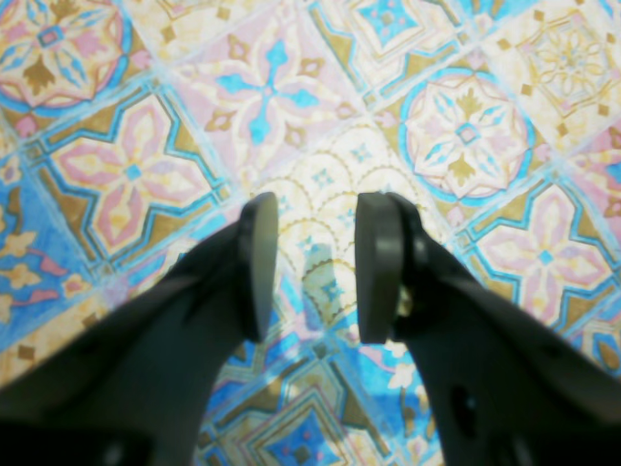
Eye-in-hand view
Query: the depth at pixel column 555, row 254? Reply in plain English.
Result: Its depth is about 20.6 cm.
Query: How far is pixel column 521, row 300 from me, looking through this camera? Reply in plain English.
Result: Pixel column 521, row 300 sits about 20.2 cm away.
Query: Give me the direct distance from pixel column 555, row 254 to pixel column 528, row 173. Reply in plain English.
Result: Roughly 5.2 cm.
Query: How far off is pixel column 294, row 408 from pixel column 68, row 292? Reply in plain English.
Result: It comes to 13.6 cm.
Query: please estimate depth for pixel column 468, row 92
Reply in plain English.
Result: 21.6 cm or so.
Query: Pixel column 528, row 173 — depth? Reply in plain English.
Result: It's 21.1 cm away.
